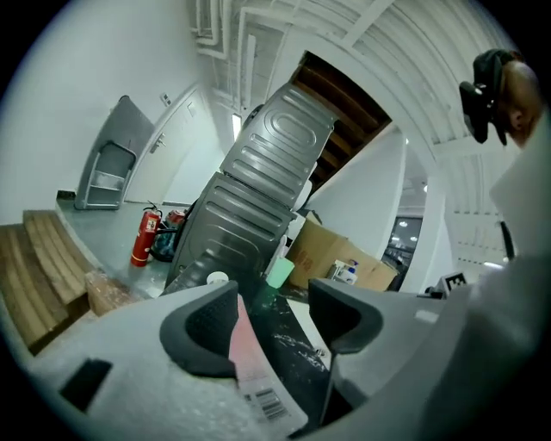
(1) How far away from the viewer does the green cup seen at (279, 272) sit in cm? Reply in plain English.
Solution: Estimated at 39.6 cm.
(2) Give the depth of the ribbed grey metal panel seen at (258, 185) relative to the camera. (in cm) Reply in plain English.
Solution: It's about 69.1 cm away.
(3) Estimate the distance between the camera and point (302, 188). (in cm) Reply in plain English.
Solution: The depth is 75.5 cm.
